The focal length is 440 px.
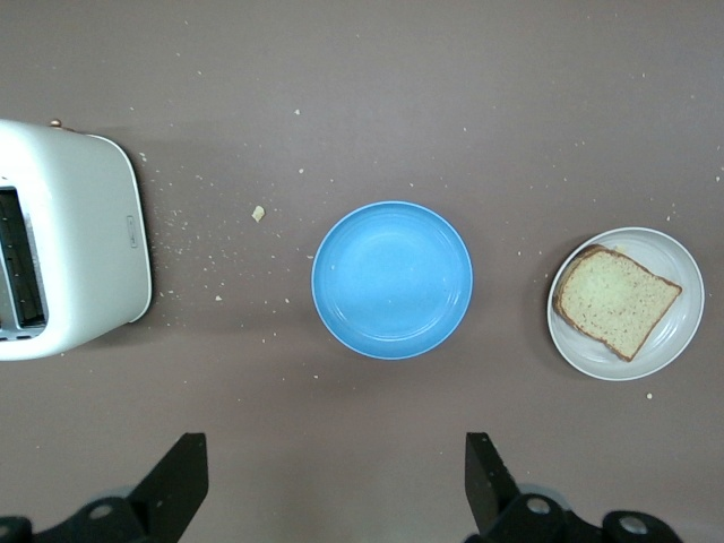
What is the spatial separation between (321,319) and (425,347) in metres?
0.14

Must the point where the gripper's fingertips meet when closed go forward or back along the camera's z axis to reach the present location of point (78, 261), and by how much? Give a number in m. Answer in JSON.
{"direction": "forward", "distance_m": 0.246}

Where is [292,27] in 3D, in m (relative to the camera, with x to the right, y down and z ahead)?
(-0.086, -0.292, 0.511)

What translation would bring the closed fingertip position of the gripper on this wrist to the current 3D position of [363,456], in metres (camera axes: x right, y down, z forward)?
(0.008, 0.187, 0.441)

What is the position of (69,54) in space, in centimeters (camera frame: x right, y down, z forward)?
(-35.0, -26.2, 51.4)

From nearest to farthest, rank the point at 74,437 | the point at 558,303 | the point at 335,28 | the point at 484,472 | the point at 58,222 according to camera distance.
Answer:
the point at 484,472, the point at 58,222, the point at 335,28, the point at 558,303, the point at 74,437

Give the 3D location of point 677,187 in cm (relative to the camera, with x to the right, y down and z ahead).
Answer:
(39.1, -11.2, 54.5)

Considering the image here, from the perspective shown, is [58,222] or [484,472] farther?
[58,222]

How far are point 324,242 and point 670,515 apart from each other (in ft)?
2.05

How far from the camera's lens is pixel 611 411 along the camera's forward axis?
59.6cm

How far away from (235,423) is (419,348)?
0.27 meters

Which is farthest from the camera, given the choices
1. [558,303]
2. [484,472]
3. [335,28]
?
[558,303]

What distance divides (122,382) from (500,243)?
53.1 cm

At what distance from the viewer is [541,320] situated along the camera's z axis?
57.4 centimetres

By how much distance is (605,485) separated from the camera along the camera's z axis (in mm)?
615

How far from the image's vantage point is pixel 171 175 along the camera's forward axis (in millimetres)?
538

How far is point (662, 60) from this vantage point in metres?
0.52

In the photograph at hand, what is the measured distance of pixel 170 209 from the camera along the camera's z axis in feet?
1.79

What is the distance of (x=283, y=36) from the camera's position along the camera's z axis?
0.51m

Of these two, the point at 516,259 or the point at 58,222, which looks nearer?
the point at 58,222

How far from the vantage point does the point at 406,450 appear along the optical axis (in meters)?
0.60

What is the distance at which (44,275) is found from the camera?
15.49 inches

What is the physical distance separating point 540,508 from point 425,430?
523mm

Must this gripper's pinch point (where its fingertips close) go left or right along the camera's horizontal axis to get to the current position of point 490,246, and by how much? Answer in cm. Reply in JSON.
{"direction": "right", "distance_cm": 16.9}

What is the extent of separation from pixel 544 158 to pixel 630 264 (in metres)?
0.17

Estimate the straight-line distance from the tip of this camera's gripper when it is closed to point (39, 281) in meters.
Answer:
0.37
